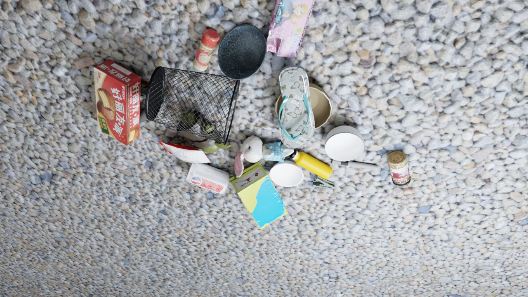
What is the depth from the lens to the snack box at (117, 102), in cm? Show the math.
Edge pixels: (117, 63), (117, 140)
Physical size parallel to the image plane ≈ 22.0 cm
Size in pixels = 140 - 63 = 77 px
Focal length ≈ 380 px
Distance from the camera = focal length · physical size / size in pixels = 380 · 22.0 / 77 = 108.6 cm
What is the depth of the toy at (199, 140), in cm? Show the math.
Edge pixels: (183, 113), (226, 148)
Physical size parallel to the image plane ≈ 16.6 cm
Size in pixels = √((226 - 183)² + (148 - 113)²) = 55 px
Distance from the camera = focal length · physical size / size in pixels = 380 · 16.6 / 55 = 114.7 cm
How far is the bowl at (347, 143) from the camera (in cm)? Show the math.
Edge pixels: (324, 144), (364, 144)
Physical size parallel to the image plane ≈ 11.5 cm
Size in pixels = 364 - 324 = 40 px
Distance from the camera = focal length · physical size / size in pixels = 380 · 11.5 / 40 = 109.2 cm
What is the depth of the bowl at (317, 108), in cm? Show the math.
Edge pixels: (275, 105), (331, 105)
Physical size parallel to the image plane ≈ 15.5 cm
Size in pixels = 331 - 275 = 56 px
Distance from the camera = focal length · physical size / size in pixels = 380 · 15.5 / 56 = 105.2 cm
